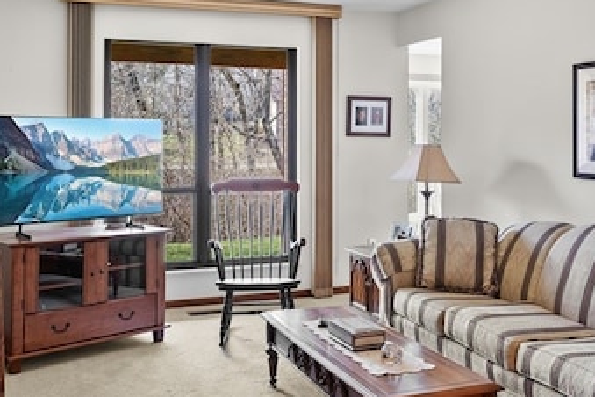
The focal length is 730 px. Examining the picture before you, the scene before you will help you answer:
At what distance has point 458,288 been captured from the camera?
440 cm

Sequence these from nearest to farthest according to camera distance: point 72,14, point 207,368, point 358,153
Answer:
point 207,368
point 72,14
point 358,153

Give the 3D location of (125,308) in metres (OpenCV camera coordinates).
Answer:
(-1.12, 0.71, 4.83)

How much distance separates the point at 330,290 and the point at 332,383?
3109 millimetres

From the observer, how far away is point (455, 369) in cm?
309

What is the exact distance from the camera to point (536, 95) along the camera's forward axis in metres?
4.70

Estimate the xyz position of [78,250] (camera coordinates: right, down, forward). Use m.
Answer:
(-1.38, 0.32, 4.64)

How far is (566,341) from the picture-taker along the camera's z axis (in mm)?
3380

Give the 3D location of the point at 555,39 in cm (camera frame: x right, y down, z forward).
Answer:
(162, -100, 449)

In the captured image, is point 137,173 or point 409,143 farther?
point 409,143

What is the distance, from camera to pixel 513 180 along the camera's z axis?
496 cm

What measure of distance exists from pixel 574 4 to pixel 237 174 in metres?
3.02

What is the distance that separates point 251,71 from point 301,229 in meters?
1.41

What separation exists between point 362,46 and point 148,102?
6.32ft

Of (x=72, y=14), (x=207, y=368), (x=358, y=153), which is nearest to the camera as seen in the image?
(x=207, y=368)

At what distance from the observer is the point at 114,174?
4961 millimetres

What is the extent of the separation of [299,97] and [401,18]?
3.84 ft

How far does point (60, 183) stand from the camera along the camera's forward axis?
4.74 meters

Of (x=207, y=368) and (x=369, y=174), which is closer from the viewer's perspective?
(x=207, y=368)

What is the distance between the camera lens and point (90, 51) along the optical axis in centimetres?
543

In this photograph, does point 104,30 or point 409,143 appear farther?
point 409,143

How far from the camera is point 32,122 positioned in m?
4.58

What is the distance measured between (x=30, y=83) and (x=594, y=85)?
12.7 ft
